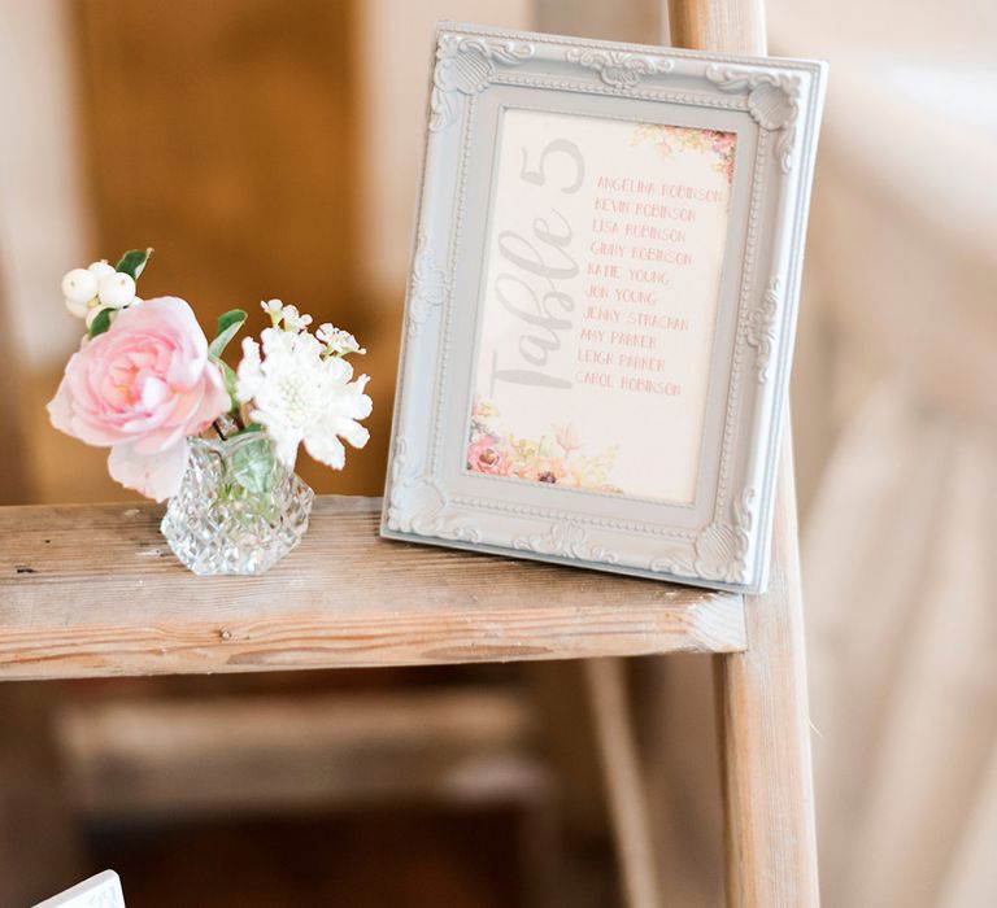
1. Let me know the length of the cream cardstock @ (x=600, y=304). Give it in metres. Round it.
0.15 metres
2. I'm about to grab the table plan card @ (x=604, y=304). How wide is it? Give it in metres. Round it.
0.16 metres
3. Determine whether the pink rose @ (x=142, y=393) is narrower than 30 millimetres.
no
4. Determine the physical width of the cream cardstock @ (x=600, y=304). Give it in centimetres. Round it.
10 centimetres
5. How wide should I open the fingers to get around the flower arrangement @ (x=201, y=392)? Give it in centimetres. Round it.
12 centimetres
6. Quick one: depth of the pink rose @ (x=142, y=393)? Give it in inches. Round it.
26 inches
